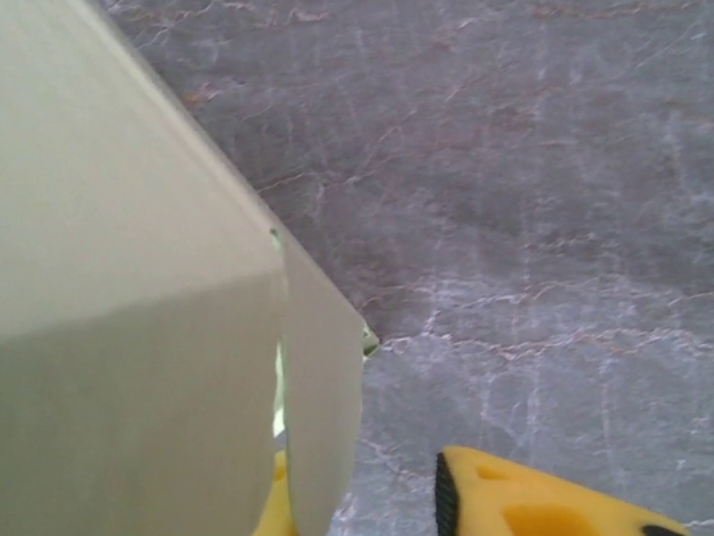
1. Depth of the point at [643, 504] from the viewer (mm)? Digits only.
164
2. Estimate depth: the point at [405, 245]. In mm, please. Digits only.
188
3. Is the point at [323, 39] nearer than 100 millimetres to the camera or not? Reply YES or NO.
NO
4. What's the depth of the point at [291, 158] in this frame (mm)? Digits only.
200
